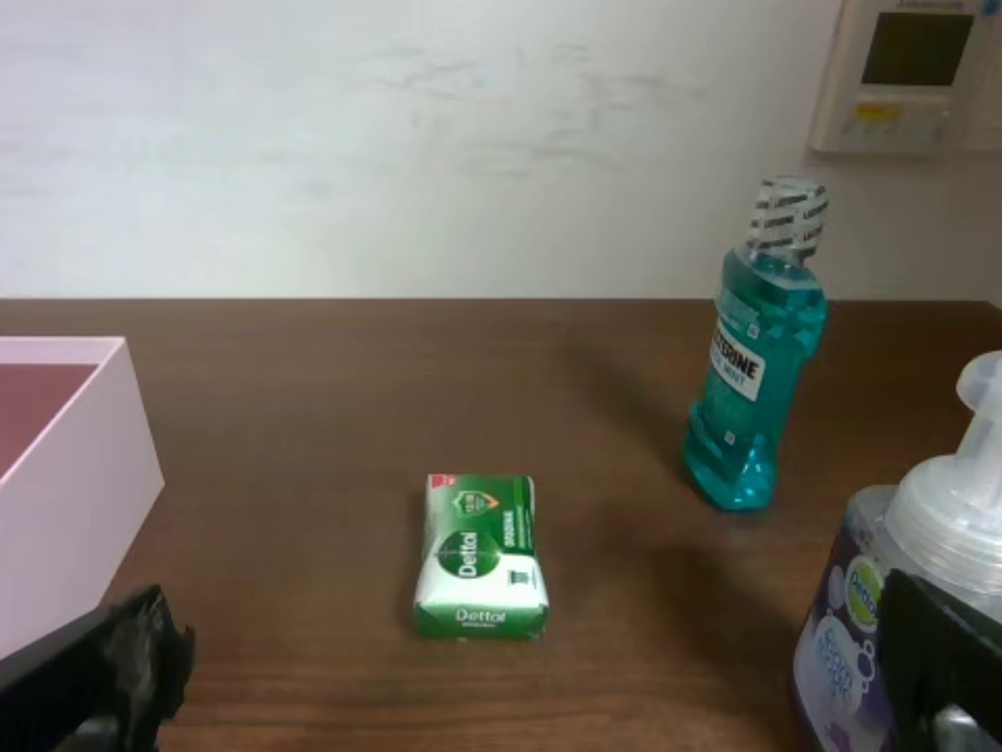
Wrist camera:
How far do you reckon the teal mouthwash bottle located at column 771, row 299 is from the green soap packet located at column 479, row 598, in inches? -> 7.7 in
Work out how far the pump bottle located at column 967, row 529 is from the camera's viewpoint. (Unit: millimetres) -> 192 mm
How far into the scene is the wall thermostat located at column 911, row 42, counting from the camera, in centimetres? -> 54.6 cm
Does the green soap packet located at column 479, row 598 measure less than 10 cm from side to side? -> yes
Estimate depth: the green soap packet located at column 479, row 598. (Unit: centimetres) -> 28.5 cm
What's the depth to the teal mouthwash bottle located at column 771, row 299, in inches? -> 12.9 in
